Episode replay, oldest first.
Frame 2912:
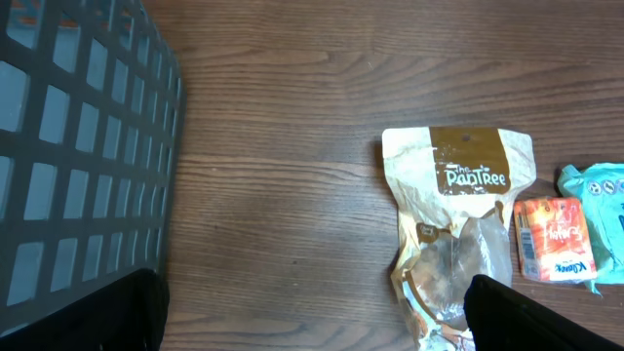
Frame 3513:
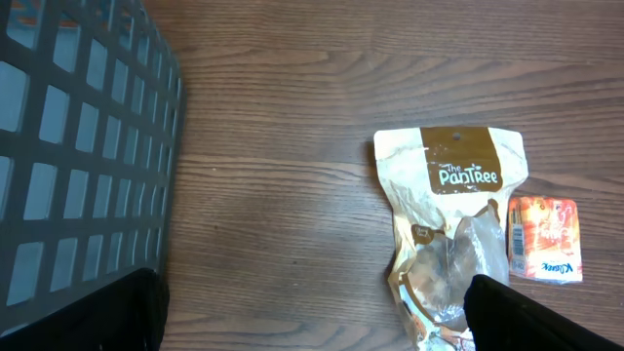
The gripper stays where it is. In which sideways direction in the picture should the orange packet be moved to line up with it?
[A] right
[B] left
[B] left

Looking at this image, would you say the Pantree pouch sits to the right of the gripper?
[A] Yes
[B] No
[A] Yes

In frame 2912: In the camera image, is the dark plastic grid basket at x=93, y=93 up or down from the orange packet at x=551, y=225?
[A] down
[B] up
[B] up

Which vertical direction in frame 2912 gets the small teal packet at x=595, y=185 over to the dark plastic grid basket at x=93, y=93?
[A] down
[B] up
[B] up

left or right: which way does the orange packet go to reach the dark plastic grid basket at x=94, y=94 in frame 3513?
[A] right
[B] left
[B] left

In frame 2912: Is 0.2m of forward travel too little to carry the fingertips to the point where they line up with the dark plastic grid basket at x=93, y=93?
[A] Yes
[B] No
[B] No

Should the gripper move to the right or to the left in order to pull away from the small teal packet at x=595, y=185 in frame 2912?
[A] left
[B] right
[A] left

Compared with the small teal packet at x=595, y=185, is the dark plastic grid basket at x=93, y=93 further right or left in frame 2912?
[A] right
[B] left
[B] left

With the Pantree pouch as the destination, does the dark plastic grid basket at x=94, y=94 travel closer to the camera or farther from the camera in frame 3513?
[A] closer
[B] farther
[B] farther

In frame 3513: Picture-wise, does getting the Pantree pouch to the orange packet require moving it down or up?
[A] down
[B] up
[A] down

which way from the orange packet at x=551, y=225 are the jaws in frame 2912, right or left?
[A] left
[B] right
[A] left

